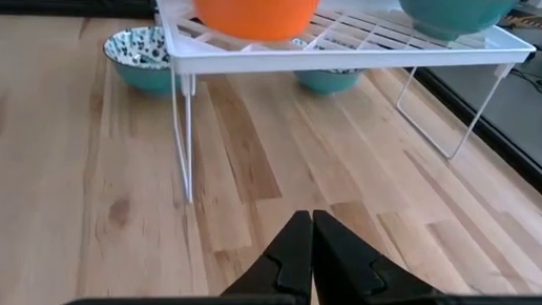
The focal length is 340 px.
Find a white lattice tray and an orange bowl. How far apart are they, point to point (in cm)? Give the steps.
White lattice tray: pixel (360, 35), depth ~ 31.4 cm
Orange bowl: pixel (257, 11), depth ~ 24.0 cm
Difference across the image ~ 9.1 cm
Depth difference = 31.4 - 24.0 = 7.4 cm
Distance = sqrt(difference across the image**2 + depth difference**2) = sqrt(9.1**2 + 7.4**2) = 11.7 cm
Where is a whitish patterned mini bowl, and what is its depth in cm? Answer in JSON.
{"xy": [133, 47], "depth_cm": 45.8}
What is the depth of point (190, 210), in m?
0.320
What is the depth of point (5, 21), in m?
0.536
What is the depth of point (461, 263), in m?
0.322
